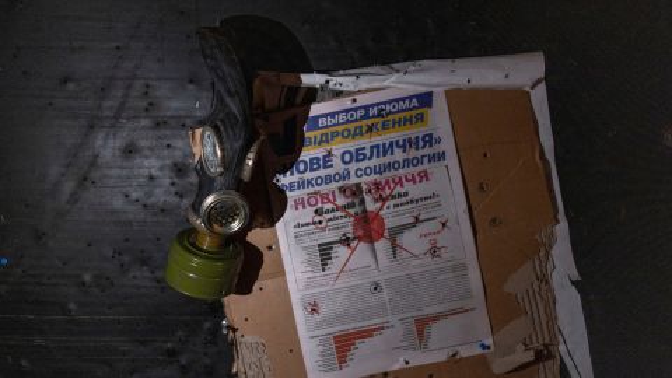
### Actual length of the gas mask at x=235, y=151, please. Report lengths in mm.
It comes to about 390 millimeters.

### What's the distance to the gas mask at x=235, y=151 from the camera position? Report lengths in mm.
Close to 1145 millimeters.

